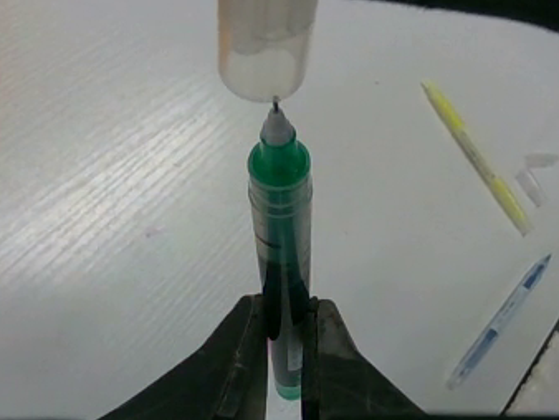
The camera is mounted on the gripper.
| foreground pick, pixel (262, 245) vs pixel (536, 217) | pixel (262, 245) |
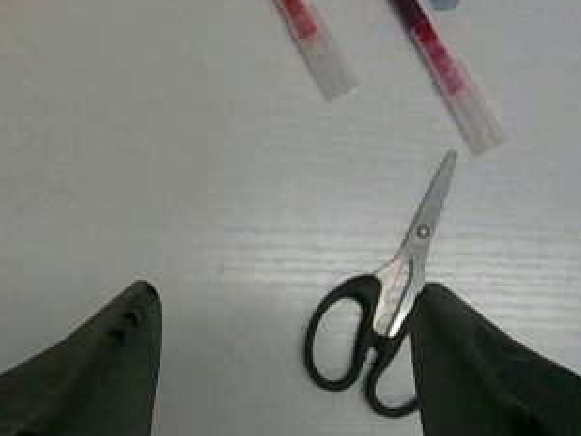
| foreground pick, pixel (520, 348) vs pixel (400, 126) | pixel (520, 348) |
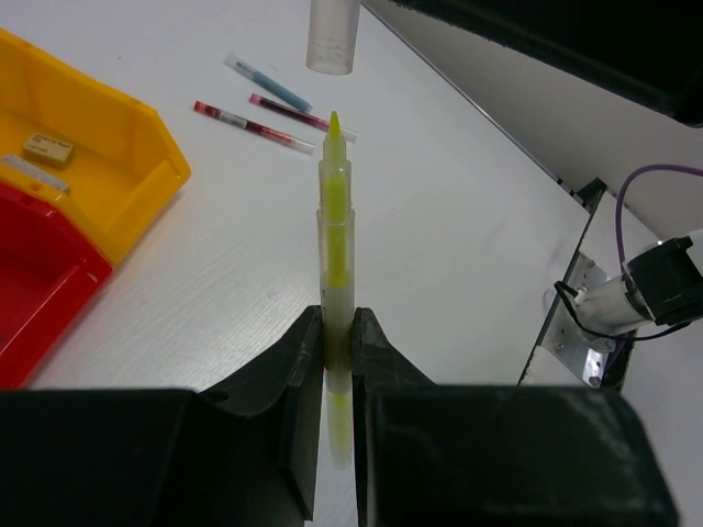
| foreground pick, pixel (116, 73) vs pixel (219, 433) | pixel (219, 433) |
